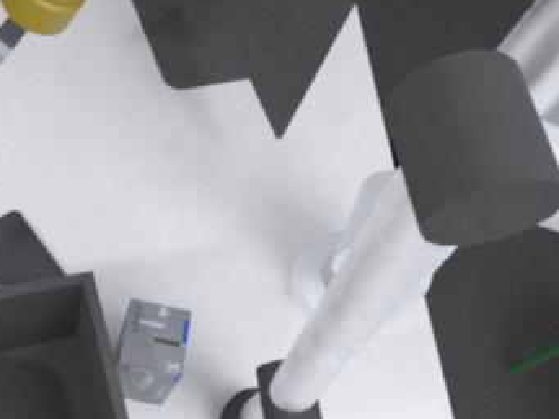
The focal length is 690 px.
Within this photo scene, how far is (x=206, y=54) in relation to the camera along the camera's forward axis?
3.513 ft

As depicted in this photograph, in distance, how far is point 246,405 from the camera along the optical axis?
0.770 meters

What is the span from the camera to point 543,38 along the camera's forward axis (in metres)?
0.541

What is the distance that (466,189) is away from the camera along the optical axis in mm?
282
